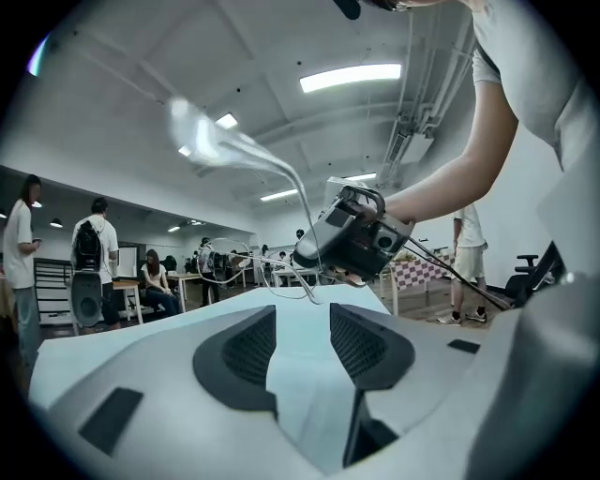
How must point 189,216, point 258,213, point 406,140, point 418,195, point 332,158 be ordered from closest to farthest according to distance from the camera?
point 418,195
point 406,140
point 189,216
point 332,158
point 258,213

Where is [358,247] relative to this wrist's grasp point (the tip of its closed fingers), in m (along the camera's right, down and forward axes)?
(0.066, -0.039, 0.070)

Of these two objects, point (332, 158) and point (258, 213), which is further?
point (258, 213)

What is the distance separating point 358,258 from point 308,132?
3.075m

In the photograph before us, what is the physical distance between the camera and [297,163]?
3545mm

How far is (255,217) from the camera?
5476 millimetres

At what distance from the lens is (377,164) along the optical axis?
11.989 ft

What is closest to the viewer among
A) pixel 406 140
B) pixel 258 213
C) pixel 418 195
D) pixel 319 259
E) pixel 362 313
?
pixel 362 313

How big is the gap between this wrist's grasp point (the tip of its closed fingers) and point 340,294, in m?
0.653

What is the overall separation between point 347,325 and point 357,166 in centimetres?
455.6

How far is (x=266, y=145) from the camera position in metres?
2.634

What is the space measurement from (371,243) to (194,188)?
418.9cm

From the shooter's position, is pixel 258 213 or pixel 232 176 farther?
pixel 258 213

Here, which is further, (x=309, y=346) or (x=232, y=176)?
(x=232, y=176)

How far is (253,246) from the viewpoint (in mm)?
5240

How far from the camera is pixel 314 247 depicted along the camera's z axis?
13.3 cm

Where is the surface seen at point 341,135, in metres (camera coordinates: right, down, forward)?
(0.872, -2.285, 2.713)

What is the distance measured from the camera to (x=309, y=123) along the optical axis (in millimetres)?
2380

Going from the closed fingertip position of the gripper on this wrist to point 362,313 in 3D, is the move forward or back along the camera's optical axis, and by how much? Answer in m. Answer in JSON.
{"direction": "back", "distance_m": 0.034}

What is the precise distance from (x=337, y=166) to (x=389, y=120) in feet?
6.169

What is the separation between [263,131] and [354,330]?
135.18 inches

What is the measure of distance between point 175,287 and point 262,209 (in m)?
3.959

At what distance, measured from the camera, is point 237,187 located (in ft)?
13.488

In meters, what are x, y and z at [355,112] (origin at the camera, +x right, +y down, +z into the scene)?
(1.008, -2.388, 2.075)

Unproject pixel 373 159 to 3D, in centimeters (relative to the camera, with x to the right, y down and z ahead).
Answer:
(200.4, -219.9, 347.7)

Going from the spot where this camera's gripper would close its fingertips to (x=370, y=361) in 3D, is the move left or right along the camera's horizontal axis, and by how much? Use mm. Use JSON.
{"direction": "right", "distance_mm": 28}

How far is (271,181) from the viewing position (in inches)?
160.63
